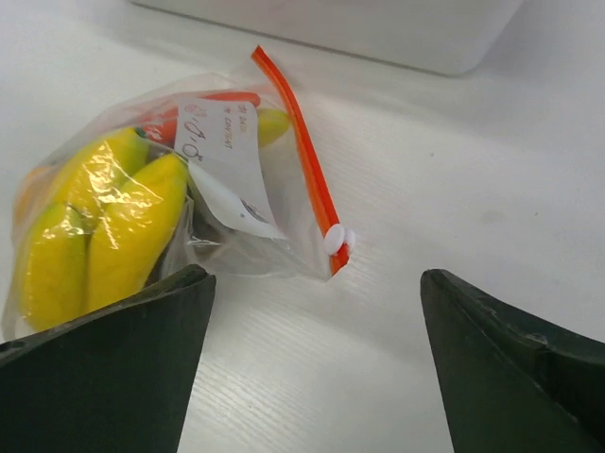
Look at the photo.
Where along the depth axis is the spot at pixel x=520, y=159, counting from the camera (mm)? 345 mm
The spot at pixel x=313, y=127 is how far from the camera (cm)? 37 cm
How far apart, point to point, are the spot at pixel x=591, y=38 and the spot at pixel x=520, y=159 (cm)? 14 cm
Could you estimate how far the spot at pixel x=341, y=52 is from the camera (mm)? 387 mm
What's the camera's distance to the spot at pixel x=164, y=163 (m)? 0.22 m
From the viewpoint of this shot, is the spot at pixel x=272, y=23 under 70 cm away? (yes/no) Yes
